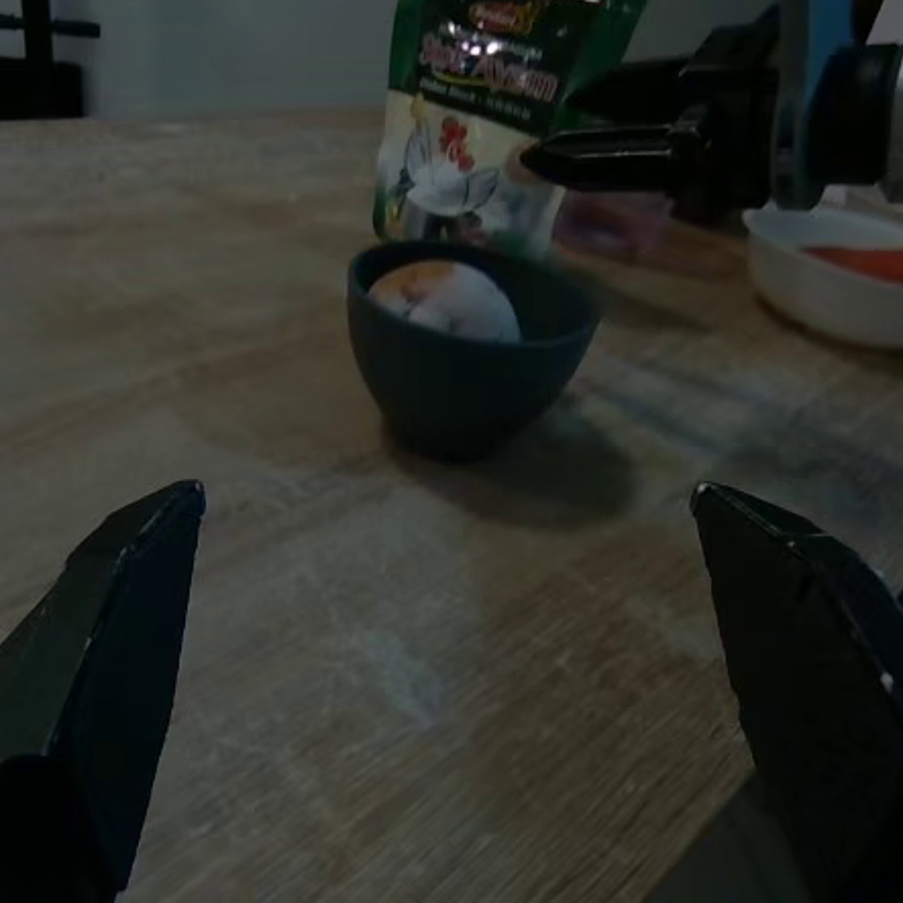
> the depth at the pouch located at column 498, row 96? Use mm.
458 mm
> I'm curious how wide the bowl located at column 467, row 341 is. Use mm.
84 mm
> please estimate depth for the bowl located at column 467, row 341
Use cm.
27.4 cm
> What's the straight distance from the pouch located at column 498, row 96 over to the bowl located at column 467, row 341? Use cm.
23.8 cm
